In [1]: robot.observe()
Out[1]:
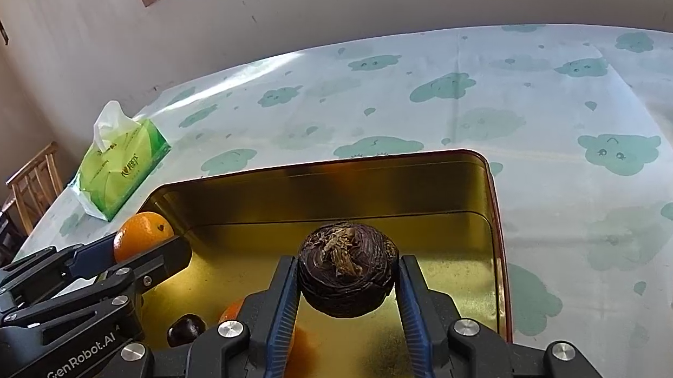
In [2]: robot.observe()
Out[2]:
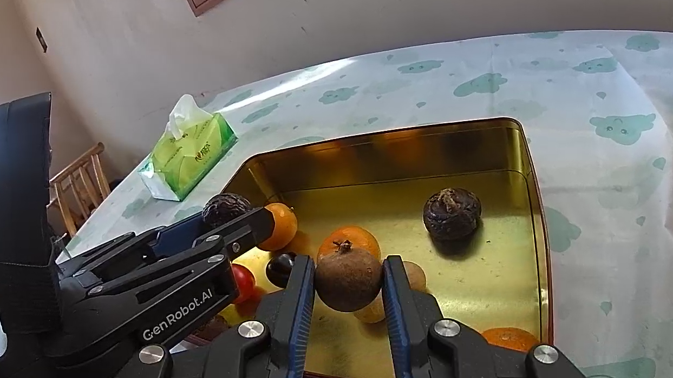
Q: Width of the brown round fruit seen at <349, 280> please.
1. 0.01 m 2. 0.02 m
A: 2.
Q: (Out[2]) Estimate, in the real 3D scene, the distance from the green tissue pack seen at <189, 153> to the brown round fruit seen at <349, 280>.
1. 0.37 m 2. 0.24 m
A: 1.
